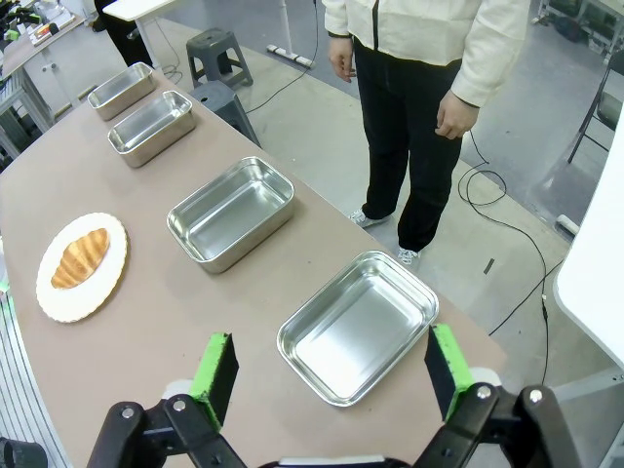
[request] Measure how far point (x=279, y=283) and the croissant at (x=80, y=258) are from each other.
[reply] Roughly 13.9 inches.
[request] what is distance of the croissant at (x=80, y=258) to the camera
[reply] It's roughly 20.2 inches from the lens.
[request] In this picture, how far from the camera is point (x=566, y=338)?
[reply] Maybe 47.3 inches.
